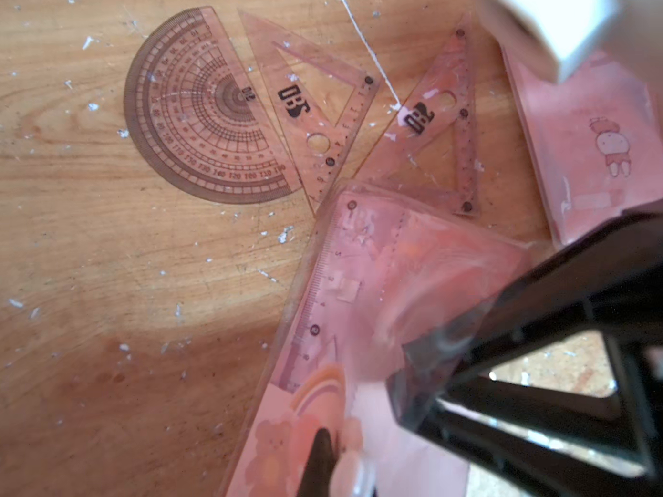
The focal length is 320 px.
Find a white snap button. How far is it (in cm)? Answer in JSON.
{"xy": [350, 486], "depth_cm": 7.1}
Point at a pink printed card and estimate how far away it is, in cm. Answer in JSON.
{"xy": [590, 144], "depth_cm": 16.8}
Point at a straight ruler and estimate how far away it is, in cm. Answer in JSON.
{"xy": [321, 303], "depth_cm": 13.3}
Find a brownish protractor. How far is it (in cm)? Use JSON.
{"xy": [198, 115], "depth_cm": 14.5}
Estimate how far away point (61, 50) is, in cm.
14.3
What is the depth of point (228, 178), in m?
0.14
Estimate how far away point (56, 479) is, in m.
0.11
